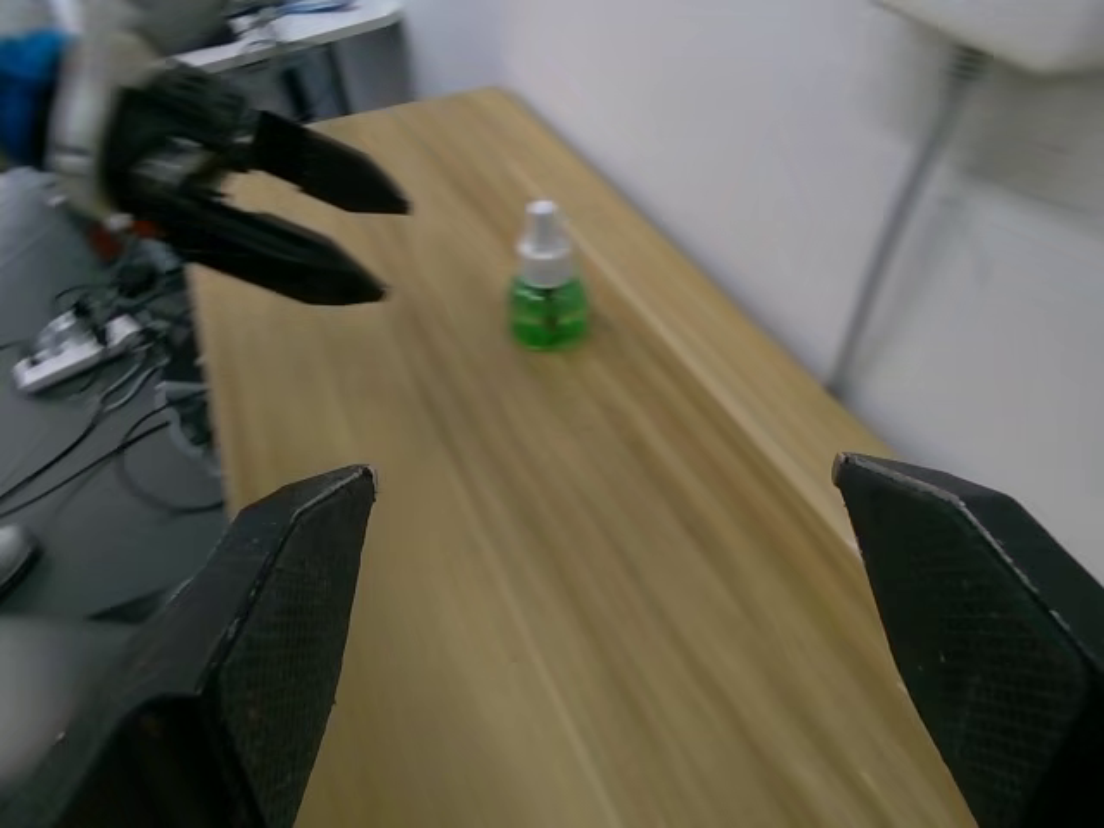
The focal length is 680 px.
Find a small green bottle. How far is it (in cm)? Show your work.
Position in the image: (549, 309)
Endpoints: (548, 202), (548, 349)
Size in the image = 349 - 202 = 147 px
Physical size ≈ 8.6 cm
Distance = focal length × physical size / size in the image = 680 × 8.6 / 147 = 39.8 cm
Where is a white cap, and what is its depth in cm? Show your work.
Position in the image: (545, 245)
Endpoints: (539, 200), (549, 286)
Size in the image = √((549 - 539)² + (286 - 200)²) = 87 px
Physical size ≈ 4.9 cm
Distance = focal length × physical size / size in the image = 680 × 4.9 / 87 = 38.3 cm
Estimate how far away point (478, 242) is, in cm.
49.1
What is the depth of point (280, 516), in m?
0.078
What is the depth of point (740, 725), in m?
0.266
